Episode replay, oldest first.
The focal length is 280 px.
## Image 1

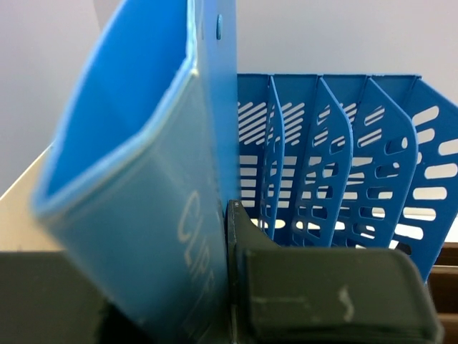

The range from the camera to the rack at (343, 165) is 22.3 cm.
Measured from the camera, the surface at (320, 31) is 35.7 cm away.
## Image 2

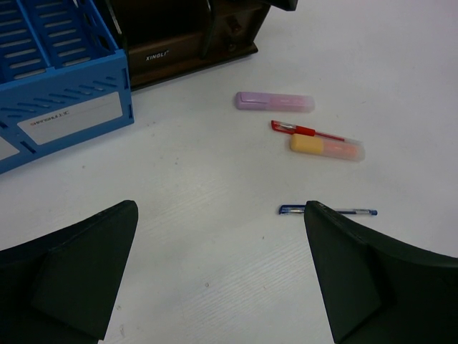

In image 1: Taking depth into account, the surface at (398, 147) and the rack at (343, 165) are 5.8 cm apart.
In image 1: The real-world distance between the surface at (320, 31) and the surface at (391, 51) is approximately 9.7 cm.
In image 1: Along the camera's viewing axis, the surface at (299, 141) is 33.9 cm out.
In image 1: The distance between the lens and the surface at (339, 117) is 23.5 cm.
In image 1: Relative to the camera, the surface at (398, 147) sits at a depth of 23.8 cm.
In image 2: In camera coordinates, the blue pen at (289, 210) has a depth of 35.5 cm.
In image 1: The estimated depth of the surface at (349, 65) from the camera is 37.9 cm.
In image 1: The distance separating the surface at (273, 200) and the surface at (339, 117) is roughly 8.9 cm.
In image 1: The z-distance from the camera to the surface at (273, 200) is 23.4 cm.
